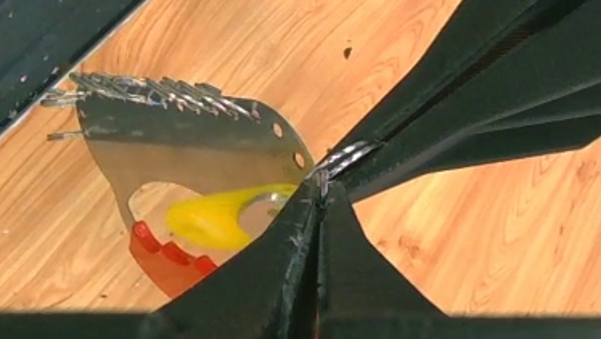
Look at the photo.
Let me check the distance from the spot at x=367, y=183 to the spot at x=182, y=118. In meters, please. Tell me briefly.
~0.063 m
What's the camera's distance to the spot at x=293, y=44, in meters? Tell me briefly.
Maybe 0.492 m.
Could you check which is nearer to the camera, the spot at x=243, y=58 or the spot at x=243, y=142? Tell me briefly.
the spot at x=243, y=142
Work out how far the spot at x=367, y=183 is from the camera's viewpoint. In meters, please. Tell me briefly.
Somewhere near 0.162 m.
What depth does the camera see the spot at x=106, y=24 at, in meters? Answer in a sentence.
That's 0.415 m.
